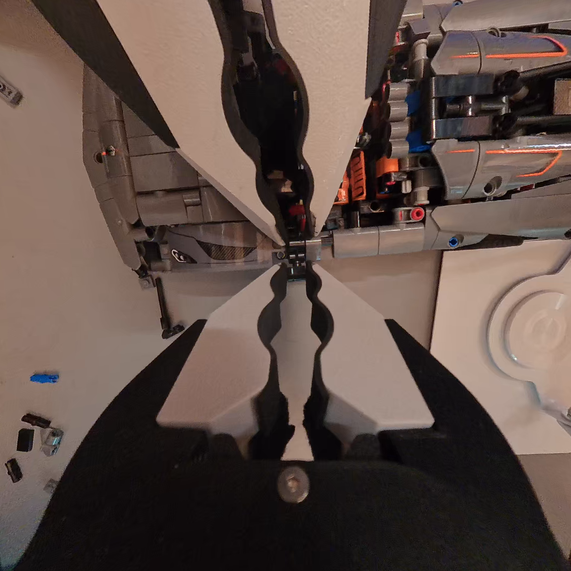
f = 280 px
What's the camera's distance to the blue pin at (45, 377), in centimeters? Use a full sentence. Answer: The camera sees the blue pin at (45, 377) at a depth of 19.3 cm.
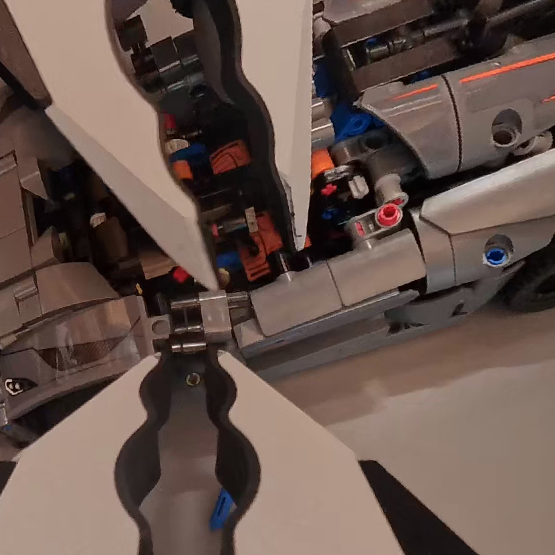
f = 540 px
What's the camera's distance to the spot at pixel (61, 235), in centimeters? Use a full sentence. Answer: The camera sees the spot at pixel (61, 235) at a depth of 17.8 cm.
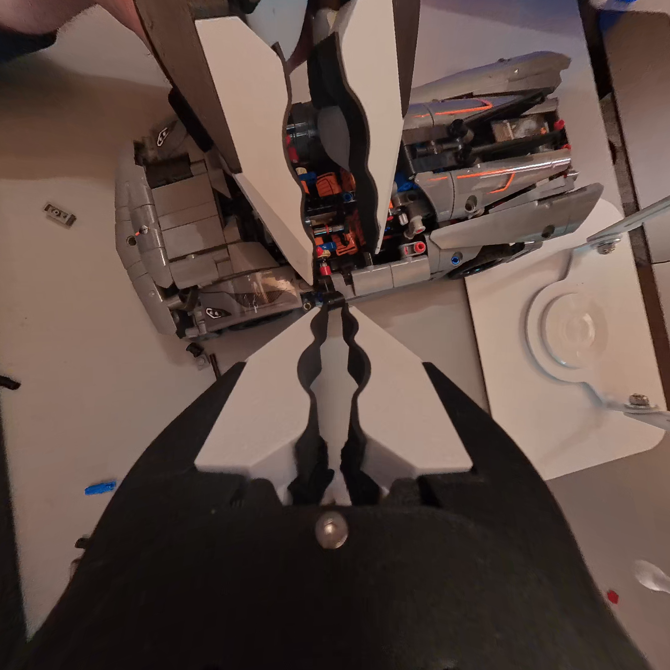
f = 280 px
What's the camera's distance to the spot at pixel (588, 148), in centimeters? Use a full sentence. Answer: The camera sees the spot at pixel (588, 148) at a depth of 26.1 cm.
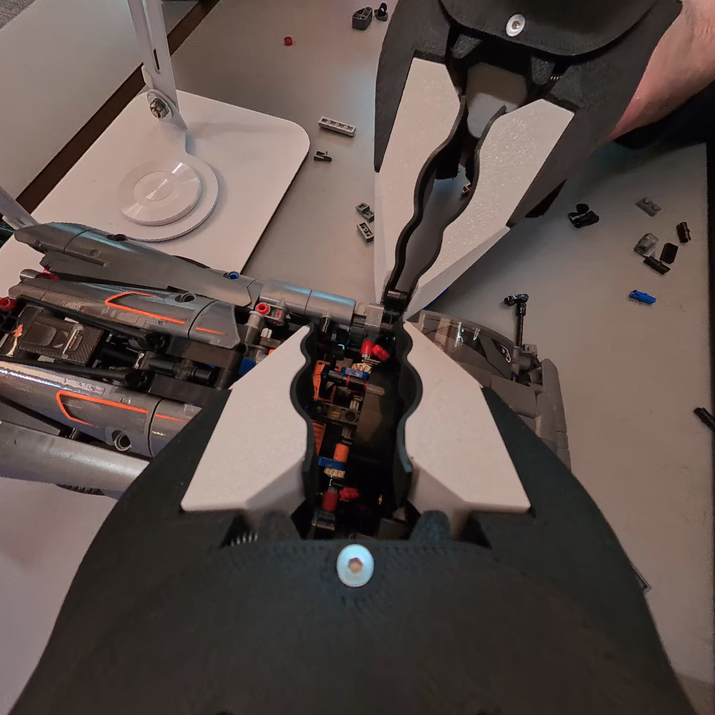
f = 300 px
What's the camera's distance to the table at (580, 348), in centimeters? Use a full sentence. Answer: The camera sees the table at (580, 348) at a depth of 20.4 cm.
